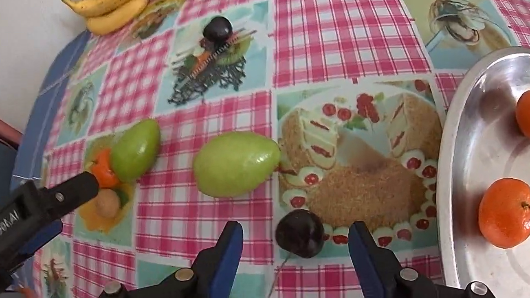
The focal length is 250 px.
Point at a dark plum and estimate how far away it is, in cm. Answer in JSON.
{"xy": [300, 229], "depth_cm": 13.1}
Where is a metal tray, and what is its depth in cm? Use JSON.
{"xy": [485, 148], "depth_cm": 13.4}
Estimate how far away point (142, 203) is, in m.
0.18
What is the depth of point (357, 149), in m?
0.16
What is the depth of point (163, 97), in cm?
21.6
